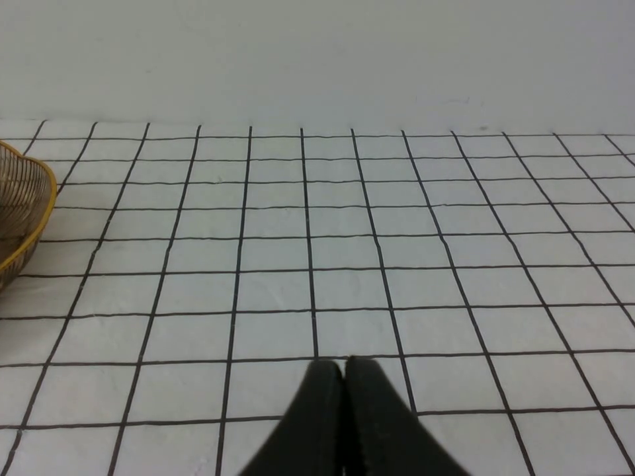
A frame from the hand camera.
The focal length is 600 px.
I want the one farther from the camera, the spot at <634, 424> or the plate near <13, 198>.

the plate near <13, 198>

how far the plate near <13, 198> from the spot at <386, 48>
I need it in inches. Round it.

12in

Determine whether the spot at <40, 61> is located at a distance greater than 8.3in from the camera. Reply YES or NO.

YES

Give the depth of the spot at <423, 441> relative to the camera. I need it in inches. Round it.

3in

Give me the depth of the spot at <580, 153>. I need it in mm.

519mm

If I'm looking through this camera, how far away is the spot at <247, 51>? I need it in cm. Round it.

51cm

